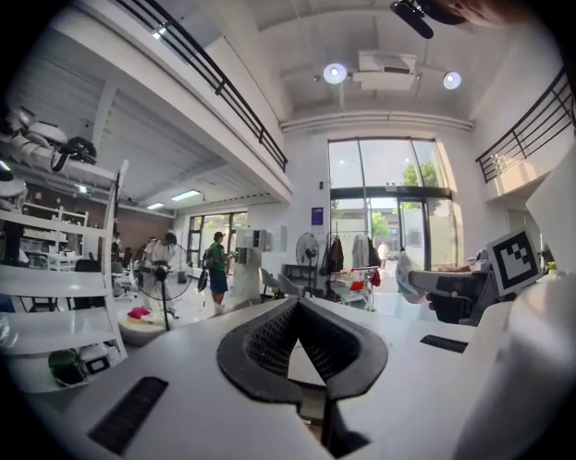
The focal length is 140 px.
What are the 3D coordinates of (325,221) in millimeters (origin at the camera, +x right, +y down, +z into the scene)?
(947, -221, 3417)

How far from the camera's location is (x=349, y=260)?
327.1cm

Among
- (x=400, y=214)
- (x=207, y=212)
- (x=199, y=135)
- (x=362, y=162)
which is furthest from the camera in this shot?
(x=207, y=212)

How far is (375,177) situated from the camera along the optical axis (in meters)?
3.315

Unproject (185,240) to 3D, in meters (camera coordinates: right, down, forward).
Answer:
(-4.418, 0.453, 5.318)

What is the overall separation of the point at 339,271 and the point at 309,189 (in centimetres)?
221.7

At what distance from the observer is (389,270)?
299.8 cm

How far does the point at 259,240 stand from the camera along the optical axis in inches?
134.43

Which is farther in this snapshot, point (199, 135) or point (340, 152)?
point (340, 152)

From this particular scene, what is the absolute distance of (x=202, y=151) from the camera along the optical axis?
200.8 cm

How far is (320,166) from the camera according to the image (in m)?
3.665

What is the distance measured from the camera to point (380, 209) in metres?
3.256

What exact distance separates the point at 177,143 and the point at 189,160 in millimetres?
489

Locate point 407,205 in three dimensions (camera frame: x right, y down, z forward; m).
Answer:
(3.170, -0.662, 3.002)

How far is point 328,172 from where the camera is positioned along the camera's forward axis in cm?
357.1

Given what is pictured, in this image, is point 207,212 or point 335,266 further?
point 207,212

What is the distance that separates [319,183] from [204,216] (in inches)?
178.88

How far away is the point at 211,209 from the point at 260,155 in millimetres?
3461

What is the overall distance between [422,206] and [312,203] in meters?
3.059

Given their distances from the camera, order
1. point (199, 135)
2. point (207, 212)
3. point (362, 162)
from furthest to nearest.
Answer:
point (207, 212)
point (362, 162)
point (199, 135)

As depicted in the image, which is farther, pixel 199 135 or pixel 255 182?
pixel 255 182

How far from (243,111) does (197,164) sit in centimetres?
135.3

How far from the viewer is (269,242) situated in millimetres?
3490
